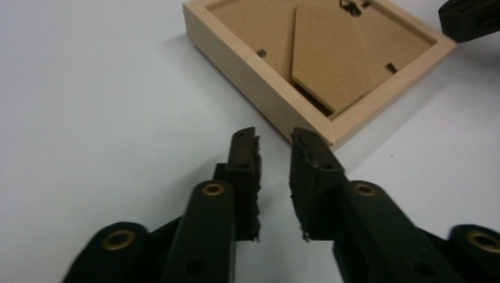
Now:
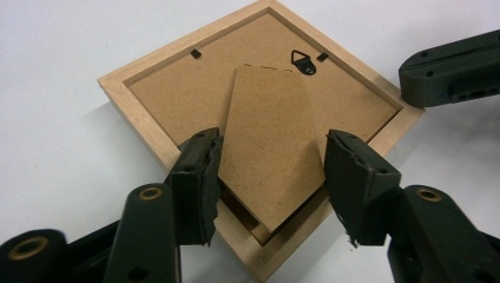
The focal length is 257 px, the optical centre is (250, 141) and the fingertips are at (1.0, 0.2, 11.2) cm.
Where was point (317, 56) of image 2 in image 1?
[361, 3]
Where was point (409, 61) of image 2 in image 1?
[447, 3]
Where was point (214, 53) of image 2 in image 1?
out of view
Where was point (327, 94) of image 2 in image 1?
[371, 31]
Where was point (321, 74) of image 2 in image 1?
[365, 17]
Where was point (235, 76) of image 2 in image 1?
[295, 12]
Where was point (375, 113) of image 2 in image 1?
[412, 46]
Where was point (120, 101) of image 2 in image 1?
[208, 22]
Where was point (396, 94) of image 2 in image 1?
[431, 31]
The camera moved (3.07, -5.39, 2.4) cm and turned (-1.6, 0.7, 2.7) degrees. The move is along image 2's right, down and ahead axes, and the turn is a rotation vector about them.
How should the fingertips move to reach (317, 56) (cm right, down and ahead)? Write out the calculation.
Same point in image 1: (361, 3)
Lens distortion: small
Without the rotation = (361, 3) rotated by (1.6, -0.7, -2.7) degrees = (352, -11)
Disparity in y = -11 − 56 = -67 px
Pixels from centre = -11 − 141 = -152 px
Depth = (focal length × move down − pixels from centre × move ahead) ÷ disparity = (257 × (-5.39) − (-152) × 2.4) ÷ (-67) = (-1385.23 − (-364.8)) ÷ (-67) = -1020.43 ÷ (-67) = 15.2 cm
Right of the camera = (x − centre x) × depth ÷ focal length = (317 − 250) × 15.2 ÷ 257 = 4.0 cm
Down from the camera = (y − centre y) × depth ÷ focal length = (56 − 141) × 15.2 ÷ 257 = -5.0 cm
Offset = (right, down, depth) − fingertips = (4.0, -5.0, 15.2) − (1.0, 0.2, 11.2) = (3.0, -5.2, 4.0) cm
Between the fingers? no
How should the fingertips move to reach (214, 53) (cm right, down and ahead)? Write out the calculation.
Same point in image 1: out of view, so can't triangulate
Depth by eye ≈ 14.6 cm
Right of the camera = (x − centre x) × depth ÷ focal length = (214 − 250) × 14.6 ÷ 257 = -2.0 cm
Down from the camera = (y − centre y) × depth ÷ focal length = (53 − 141) × 14.6 ÷ 257 = -5.0 cm
Offset = (right, down, depth) − fingertips = (-2.0, -5.0, 14.6) − (1.0, 0.2, 11.2) = (-3.0, -5.2, 3.4) cm
Between the fingers? no
